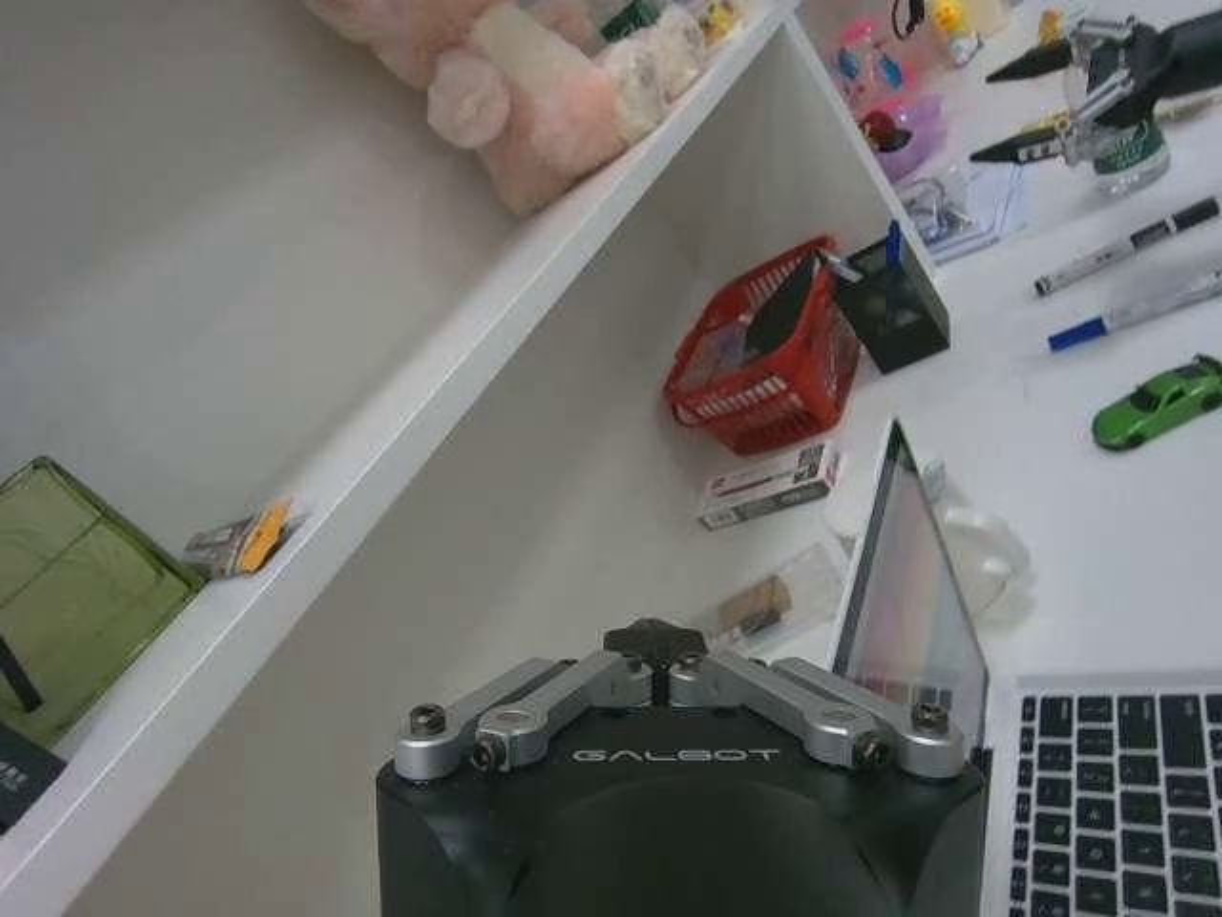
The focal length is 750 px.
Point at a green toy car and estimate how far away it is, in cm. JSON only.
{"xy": [1180, 392], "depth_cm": 49.0}
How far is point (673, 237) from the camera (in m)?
0.94
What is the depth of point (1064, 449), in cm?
54.5
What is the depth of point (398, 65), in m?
0.60
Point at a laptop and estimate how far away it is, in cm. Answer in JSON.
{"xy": [1104, 763], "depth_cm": 36.9}
